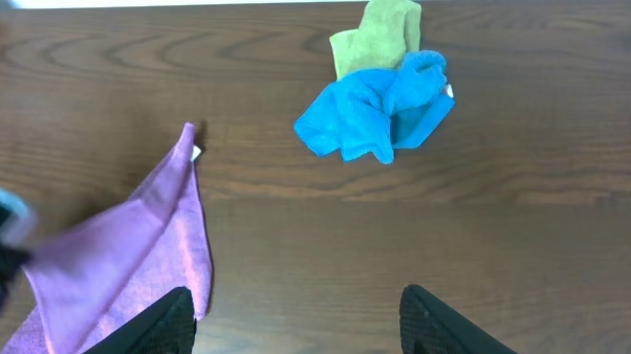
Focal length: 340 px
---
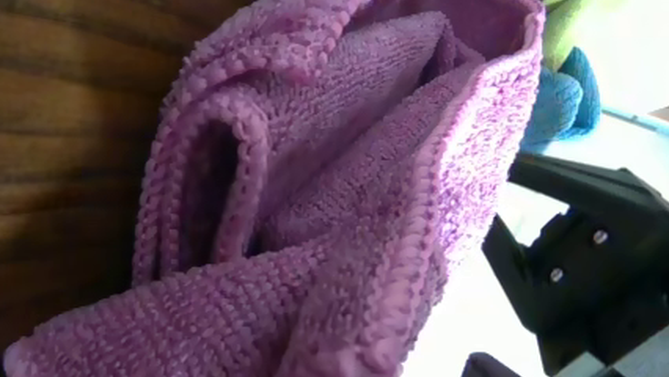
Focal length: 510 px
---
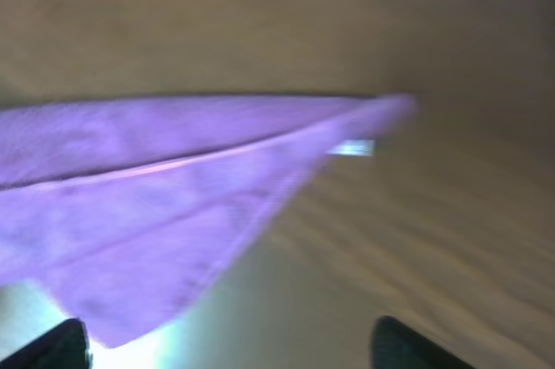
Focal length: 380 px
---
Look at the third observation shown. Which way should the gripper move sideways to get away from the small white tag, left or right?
Left

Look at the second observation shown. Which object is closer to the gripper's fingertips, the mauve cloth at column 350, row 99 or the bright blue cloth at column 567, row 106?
The mauve cloth

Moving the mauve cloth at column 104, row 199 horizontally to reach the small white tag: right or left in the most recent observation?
Right

